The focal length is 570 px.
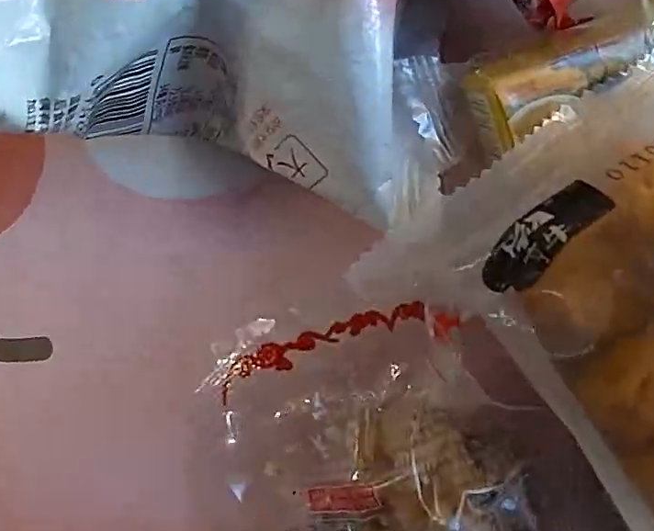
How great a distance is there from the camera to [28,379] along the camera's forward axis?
90 millimetres

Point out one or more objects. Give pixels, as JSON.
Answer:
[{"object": "clear nut packet", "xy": [423, 518]}]

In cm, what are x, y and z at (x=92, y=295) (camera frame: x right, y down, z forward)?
(-4.0, 0.3, 9.2)

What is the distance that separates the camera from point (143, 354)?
9.1 centimetres

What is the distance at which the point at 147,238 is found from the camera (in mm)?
93

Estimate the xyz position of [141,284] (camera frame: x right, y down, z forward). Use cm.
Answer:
(-3.1, 0.2, 9.2)

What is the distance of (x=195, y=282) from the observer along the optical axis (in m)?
0.092

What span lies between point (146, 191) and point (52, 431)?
0.044 metres

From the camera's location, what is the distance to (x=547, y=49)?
96 mm

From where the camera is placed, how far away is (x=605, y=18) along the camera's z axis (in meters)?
0.099

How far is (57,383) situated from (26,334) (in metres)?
0.011

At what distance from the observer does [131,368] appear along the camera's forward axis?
9.0 centimetres

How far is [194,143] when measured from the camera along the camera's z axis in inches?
3.81

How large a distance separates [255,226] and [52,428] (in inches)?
1.96

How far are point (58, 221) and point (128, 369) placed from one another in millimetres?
30
